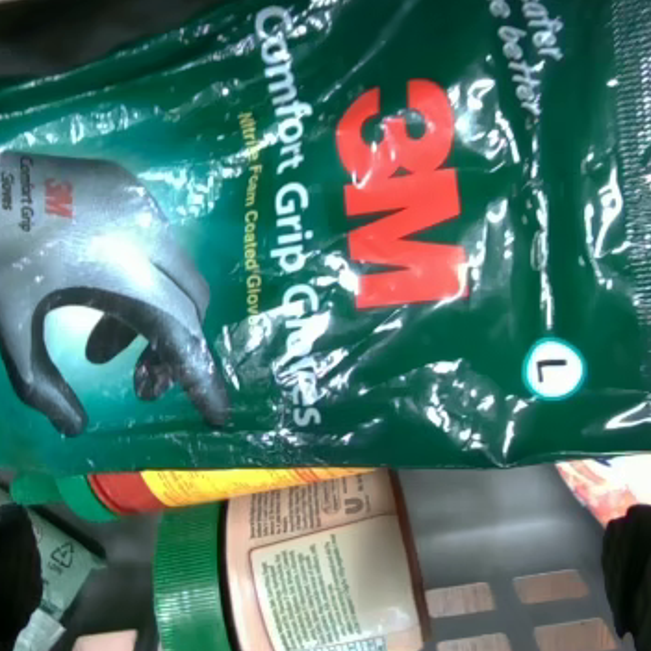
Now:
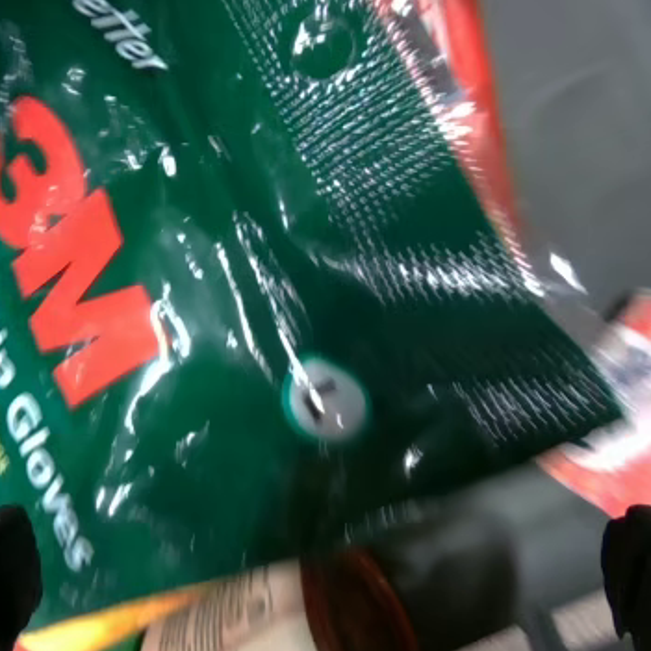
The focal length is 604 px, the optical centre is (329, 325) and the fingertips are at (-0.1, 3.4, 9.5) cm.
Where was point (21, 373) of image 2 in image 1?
[311, 268]
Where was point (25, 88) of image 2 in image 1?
[432, 75]
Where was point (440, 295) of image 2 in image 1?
out of view
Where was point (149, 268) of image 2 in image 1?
[475, 238]
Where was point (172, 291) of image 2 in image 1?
[484, 260]
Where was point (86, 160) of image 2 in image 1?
[455, 146]
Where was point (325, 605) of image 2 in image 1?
[401, 517]
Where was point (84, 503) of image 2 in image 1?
[327, 382]
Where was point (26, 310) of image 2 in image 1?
[345, 225]
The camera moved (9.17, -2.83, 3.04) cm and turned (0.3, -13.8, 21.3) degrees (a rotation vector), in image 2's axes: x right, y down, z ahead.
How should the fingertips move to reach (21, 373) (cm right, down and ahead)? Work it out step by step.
Match in image 1: (311, 268)
Lens distortion: small
With the camera's turn undone = (311, 268) rotated by (-0.3, 13.8, -21.3) degrees = (435, 254)
Disparity in x = 435 - 21 = 414 px
Pixels from centre = 435 - 329 = 106 px
Depth = (focal length * move right - pixels from centre * move ahead) / disparity = (604 * 9.17 - 106 * 3.04) / 414 = (5538.68 - 322.24) / 414 = 5216.44 / 414 = 12.6 cm
Right of the camera = (x - centre x) * depth / focal length = (21 - 329) * 12.6 / 604 = -6.4 cm
Down from the camera = (y - centre y) * depth / focal length = (373 - 325) * 12.6 / 604 = 1.0 cm
From the fingertips = (right, down, depth) - fingertips = (-6.4, 1.0, 12.6) - (-0.1, 3.4, 9.5) = (-6.3, -2.4, 3.1) cm
Is that point where the fingertips would close? no
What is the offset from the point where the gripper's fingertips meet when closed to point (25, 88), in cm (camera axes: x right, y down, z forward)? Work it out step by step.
Match in image 1: (432, 75)
Lens distortion: small
With the camera's turn undone = (432, 75) rotated by (-0.3, 13.8, -21.3) degrees = (481, 17)
Disparity in x = 481 - 25 = 456 px
Pixels from centre = 481 - 329 = 152 px
Depth = (focal length * move right - pixels from centre * move ahead) / disparity = (604 * 9.17 - 152 * 3.04) / 456 = (5538.68 - 462.08) / 456 = 5076.6 / 456 = 11.1 cm
Right of the camera = (x - centre x) * depth / focal length = (25 - 329) * 11.1 / 604 = -5.6 cm
Down from the camera = (y - centre y) * depth / focal length = (88 - 325) * 11.1 / 604 = -4.4 cm
From the fingertips = (right, down, depth) - fingertips = (-5.6, -4.4, 11.1) - (-0.1, 3.4, 9.5) = (-5.5, -7.8, 1.6) cm
Is that point where the fingertips would close? no
